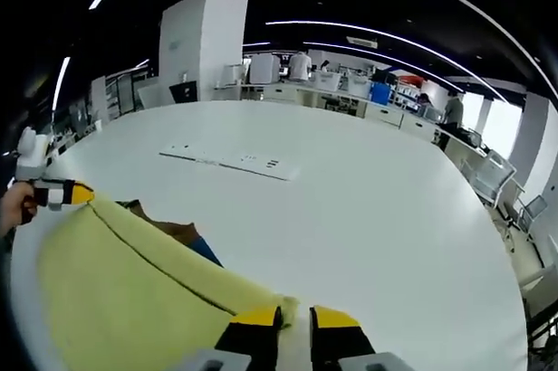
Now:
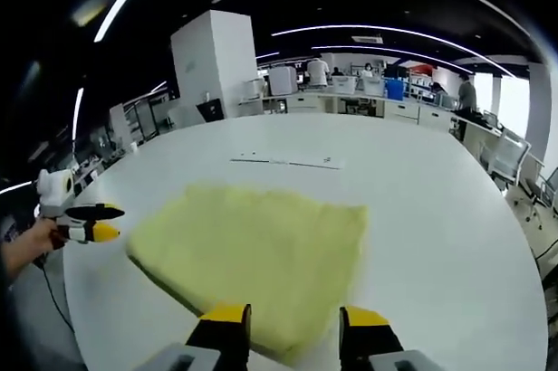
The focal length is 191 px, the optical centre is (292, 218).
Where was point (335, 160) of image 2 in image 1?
[286, 166]
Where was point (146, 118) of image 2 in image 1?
[126, 93]
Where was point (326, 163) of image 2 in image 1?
[271, 169]
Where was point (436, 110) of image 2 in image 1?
[420, 121]
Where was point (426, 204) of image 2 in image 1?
[411, 252]
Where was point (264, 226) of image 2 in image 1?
[147, 275]
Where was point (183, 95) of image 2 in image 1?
[161, 74]
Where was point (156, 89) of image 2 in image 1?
[141, 64]
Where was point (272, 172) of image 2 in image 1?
[195, 177]
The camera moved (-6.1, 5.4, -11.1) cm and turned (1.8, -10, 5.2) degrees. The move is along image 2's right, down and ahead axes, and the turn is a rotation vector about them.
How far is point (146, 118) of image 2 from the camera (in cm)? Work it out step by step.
In image 1: (126, 93)
Lens distortion: too large to triangulate
Estimated depth ≈ 393.2 cm
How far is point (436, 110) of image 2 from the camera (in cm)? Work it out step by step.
In image 1: (420, 121)
Lens distortion: too large to triangulate
Estimated depth ≈ 138.4 cm
